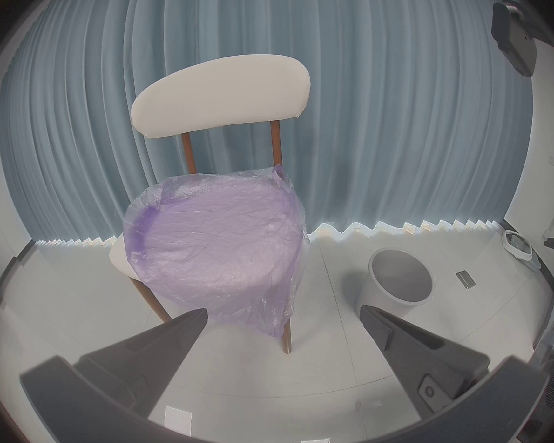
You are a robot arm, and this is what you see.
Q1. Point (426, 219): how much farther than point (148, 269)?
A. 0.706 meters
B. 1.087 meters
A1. A

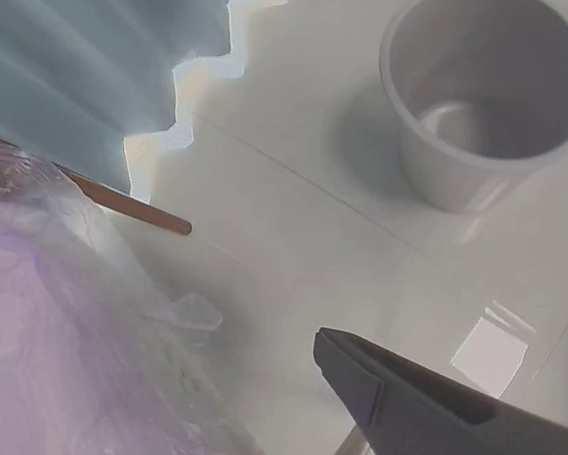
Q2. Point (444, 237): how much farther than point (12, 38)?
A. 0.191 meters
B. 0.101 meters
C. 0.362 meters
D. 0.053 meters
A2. A

